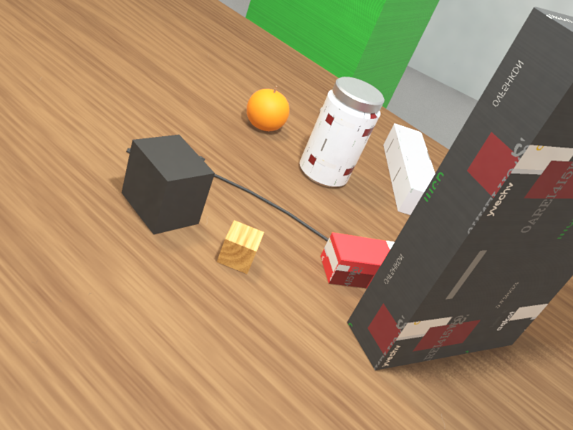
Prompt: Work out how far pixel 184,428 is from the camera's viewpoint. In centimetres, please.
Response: ~42.3 cm.

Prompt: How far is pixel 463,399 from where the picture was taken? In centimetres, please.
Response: ~53.9 cm.

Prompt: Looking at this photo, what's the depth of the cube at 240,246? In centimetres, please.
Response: ~55.5 cm.

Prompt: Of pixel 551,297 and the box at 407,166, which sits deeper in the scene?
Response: The box at 407,166.

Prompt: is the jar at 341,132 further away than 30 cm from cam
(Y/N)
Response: Y.

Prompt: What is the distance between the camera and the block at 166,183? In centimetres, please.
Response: ~53.5 cm.

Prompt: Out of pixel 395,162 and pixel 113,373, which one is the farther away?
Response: Pixel 395,162.

